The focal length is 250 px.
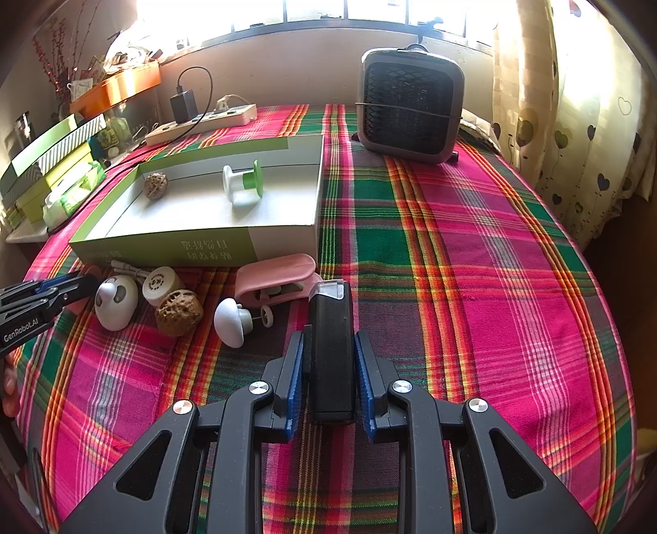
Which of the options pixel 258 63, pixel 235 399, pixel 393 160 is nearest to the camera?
pixel 235 399

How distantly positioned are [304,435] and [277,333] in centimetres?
5.7

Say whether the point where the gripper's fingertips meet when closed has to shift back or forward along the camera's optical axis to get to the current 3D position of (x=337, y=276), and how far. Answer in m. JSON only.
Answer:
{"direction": "forward", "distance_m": 0.029}

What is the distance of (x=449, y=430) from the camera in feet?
0.201

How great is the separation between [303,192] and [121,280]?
16.7 centimetres

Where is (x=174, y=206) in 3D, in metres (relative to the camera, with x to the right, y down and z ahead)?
(-0.155, -0.071, 0.218)

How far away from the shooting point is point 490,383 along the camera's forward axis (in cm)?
10.8

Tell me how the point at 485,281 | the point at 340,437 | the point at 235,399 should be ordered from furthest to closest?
the point at 485,281 > the point at 340,437 > the point at 235,399

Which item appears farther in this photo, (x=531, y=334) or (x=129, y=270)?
(x=129, y=270)

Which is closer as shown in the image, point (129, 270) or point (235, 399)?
point (235, 399)

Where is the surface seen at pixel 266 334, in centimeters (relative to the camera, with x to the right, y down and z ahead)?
(-3.3, 3.2, 13.4)

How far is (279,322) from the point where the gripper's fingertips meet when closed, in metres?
0.031

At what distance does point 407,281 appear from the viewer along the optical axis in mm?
154

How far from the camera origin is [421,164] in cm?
25.8

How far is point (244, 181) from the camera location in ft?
0.629

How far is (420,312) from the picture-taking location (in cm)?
14.0

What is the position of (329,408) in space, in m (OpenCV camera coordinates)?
(0.001, 0.053, 0.091)

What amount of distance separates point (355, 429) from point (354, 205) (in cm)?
16.7

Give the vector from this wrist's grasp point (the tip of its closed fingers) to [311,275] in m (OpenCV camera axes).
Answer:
(-0.009, -0.037, 0.001)

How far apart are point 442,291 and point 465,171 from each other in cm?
20.0

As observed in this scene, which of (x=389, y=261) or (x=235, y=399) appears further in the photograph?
(x=389, y=261)

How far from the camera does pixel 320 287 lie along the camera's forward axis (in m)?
0.121

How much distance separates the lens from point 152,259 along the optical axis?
157 millimetres

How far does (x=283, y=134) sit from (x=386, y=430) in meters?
0.377

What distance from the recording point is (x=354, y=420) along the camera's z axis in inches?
3.55

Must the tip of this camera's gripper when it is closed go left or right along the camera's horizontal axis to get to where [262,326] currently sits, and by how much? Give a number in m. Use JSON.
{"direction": "left", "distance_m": 0.037}

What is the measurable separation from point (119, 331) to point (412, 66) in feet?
1.127
